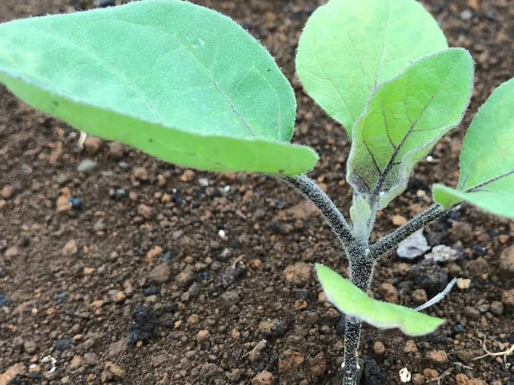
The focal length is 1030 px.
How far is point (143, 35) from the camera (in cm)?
28.9
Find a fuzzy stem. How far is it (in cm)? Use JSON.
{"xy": [354, 324], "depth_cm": 32.0}
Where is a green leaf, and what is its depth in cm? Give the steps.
Location: (407, 122)
Opposite edges: (356, 192), (463, 50)
Apparent size = sqrt((463 - 356)^2 + (192 - 50)^2) = 178 px
Physical size: about 5.1 cm
Depth = focal length * physical size / apparent size = 1030 * 5.1 / 178 = 29.5 cm
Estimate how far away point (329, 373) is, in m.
0.367
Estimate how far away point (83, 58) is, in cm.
27.9
